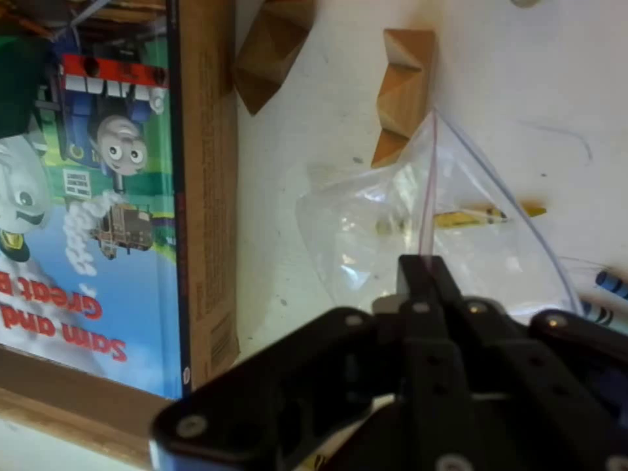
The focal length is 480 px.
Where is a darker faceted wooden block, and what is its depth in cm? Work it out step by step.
Pixel: (273, 55)
Edges: (244, 38), (294, 62)
Span in pixels = √((294 - 244)² + (62 - 38)²) = 55 px
Actual span ≈ 2.6 cm
Depth = focal length × actual span / span in pixels = 480 × 2.6 / 55 = 22.7 cm
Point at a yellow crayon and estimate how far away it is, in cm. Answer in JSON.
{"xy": [479, 216], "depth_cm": 24.1}
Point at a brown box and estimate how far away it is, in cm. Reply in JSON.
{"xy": [210, 163], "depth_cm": 24.5}
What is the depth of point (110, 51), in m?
0.21
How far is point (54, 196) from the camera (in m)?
0.25
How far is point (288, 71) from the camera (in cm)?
24.8
